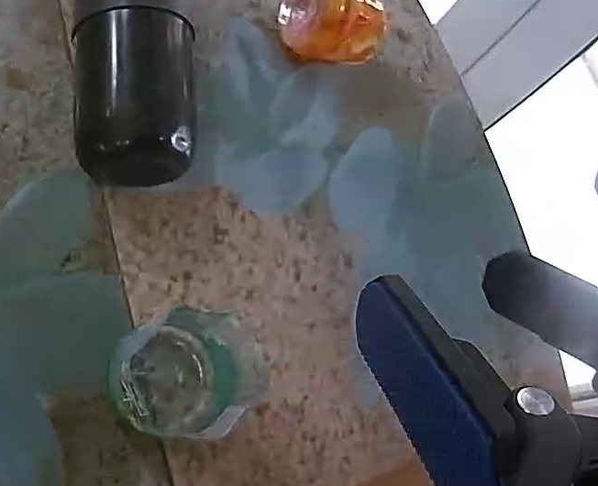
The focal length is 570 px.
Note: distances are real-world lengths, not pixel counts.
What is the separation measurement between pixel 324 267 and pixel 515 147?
4.933 ft

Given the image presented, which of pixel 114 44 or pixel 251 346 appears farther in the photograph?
pixel 251 346

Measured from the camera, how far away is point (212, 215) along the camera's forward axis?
335 millimetres

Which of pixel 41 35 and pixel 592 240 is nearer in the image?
pixel 41 35

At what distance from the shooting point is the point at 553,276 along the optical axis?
0.449 ft

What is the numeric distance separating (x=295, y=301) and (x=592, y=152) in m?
1.885

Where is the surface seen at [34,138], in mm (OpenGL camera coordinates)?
(-154, 59, -299)

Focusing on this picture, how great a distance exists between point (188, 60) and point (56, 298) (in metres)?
0.151

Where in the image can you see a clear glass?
(177,372)

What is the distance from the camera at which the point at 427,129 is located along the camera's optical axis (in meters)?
0.432

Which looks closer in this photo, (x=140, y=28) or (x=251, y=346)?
(x=140, y=28)

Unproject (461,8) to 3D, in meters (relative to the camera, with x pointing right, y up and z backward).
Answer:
(0.251, 0.315, -0.742)

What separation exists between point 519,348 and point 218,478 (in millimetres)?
246

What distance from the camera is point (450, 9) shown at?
758 millimetres

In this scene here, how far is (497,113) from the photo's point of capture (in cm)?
76.2

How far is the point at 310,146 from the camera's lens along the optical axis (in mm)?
379

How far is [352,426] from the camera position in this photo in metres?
0.340

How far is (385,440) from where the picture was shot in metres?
0.347
